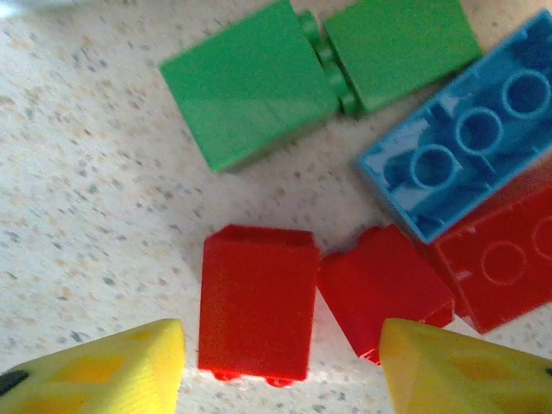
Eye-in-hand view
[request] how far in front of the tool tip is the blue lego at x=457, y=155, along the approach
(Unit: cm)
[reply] The along-axis distance from the fingertips to the blue lego at x=457, y=155 works out to 2.5 centimeters.
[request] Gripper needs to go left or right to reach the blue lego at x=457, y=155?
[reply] Relative to my fingers, the blue lego at x=457, y=155 is on my right.
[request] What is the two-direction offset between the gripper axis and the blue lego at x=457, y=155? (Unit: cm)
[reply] The alignment correction needed for the blue lego at x=457, y=155 in the gripper's frame is 5.0 centimeters to the right and 4.4 centimeters up.
